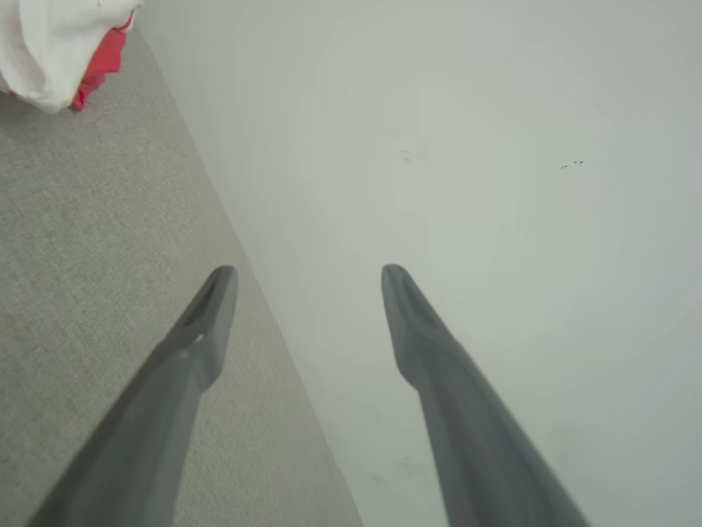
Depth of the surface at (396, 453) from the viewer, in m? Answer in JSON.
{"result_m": 0.870}
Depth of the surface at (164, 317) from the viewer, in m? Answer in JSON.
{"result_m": 0.245}
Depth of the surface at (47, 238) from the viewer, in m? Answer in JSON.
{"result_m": 0.172}
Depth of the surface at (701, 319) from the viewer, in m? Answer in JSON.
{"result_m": 0.734}
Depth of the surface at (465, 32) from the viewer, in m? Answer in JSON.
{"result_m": 0.517}
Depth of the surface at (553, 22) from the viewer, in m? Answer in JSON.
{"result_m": 0.515}
